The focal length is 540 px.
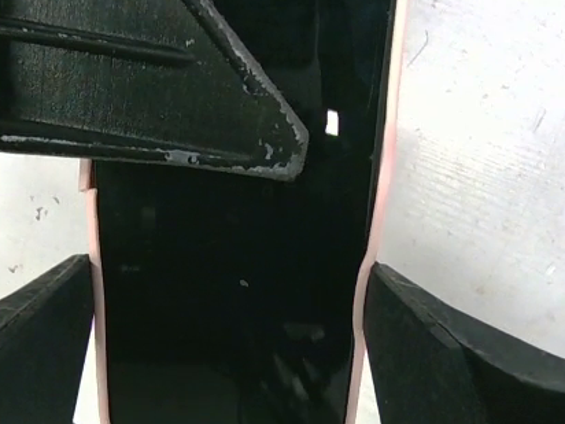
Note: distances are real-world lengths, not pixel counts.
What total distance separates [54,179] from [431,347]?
0.301 m

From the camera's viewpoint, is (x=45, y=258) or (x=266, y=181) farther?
(x=45, y=258)

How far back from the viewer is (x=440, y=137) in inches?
11.00

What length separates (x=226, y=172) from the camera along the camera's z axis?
130 millimetres

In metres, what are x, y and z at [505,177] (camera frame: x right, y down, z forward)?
(0.108, -0.017, 0.272)

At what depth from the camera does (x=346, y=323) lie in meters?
0.144

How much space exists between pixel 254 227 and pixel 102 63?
0.052m

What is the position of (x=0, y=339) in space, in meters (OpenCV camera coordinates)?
(-0.047, 0.021, 0.086)

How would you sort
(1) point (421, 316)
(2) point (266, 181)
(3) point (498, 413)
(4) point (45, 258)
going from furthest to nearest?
(4) point (45, 258)
(2) point (266, 181)
(1) point (421, 316)
(3) point (498, 413)

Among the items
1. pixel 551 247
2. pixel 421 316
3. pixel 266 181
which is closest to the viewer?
pixel 421 316

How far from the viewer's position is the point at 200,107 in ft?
0.379

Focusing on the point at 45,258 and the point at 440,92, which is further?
the point at 45,258

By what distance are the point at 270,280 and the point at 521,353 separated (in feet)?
0.213

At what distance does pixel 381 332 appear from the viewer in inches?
5.13

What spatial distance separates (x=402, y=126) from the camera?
0.932 ft

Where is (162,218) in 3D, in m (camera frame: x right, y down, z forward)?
(-0.030, 0.002, 0.132)

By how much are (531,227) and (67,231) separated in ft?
0.872

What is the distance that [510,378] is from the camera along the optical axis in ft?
0.242

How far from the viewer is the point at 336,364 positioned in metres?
0.147

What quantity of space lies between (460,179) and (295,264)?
16.6 cm

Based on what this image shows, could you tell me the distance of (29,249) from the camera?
34.4cm

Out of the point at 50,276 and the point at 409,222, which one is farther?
the point at 409,222
